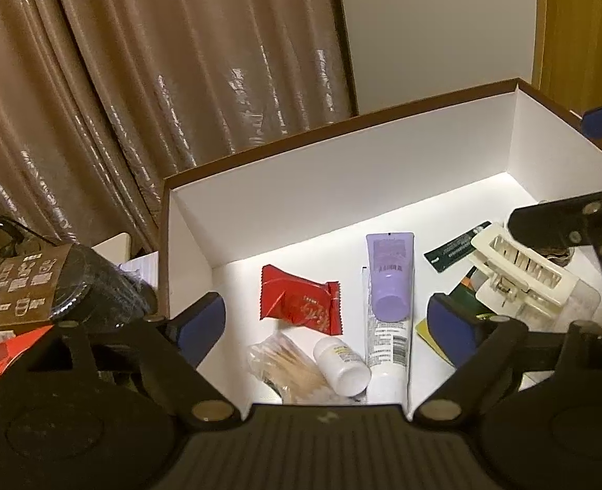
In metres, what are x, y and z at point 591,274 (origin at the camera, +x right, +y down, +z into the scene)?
(0.258, 0.034, 0.278)

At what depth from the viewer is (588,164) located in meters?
0.256

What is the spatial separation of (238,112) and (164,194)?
104.2cm

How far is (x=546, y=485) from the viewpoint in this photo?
40 millimetres

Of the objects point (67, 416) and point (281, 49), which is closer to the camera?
point (67, 416)

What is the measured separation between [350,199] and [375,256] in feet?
0.214

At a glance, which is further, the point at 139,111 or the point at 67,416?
the point at 139,111

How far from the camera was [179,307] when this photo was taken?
24.5 cm

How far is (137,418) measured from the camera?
0.193 ft

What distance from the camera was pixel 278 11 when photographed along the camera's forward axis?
1023mm

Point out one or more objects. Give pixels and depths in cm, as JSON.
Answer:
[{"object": "small white bottle", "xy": [342, 365], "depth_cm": 25.1}, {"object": "red packet", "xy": [299, 302], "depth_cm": 30.3}, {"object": "purple tube", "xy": [390, 284], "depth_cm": 28.2}, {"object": "white box", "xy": [252, 205], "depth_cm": 33.7}]

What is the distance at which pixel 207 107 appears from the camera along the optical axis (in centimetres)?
121.6

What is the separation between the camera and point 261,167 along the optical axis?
312 millimetres

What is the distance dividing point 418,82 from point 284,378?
770mm

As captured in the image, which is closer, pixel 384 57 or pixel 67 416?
pixel 67 416

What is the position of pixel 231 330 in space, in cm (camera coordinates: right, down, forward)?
(-6.1, 7.5, 33.2)

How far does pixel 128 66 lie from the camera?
1.041 m

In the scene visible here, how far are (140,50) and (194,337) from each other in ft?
3.818
